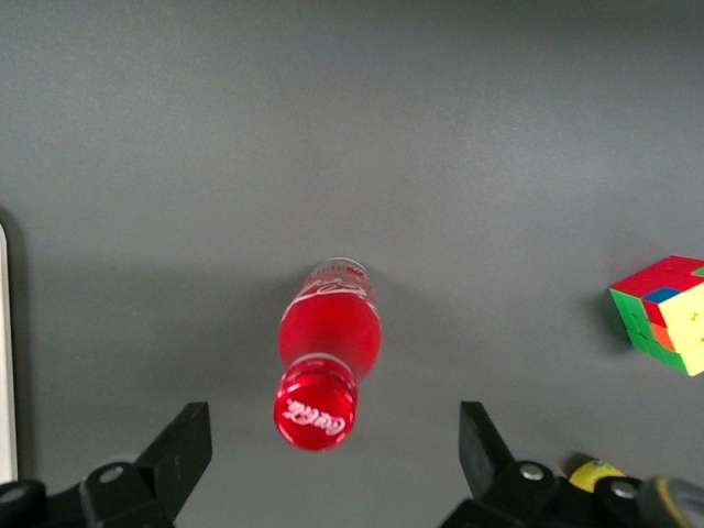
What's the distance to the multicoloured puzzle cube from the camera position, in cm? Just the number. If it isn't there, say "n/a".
27.8
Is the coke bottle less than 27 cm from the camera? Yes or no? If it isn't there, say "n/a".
Yes
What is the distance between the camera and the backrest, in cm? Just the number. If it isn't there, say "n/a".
n/a
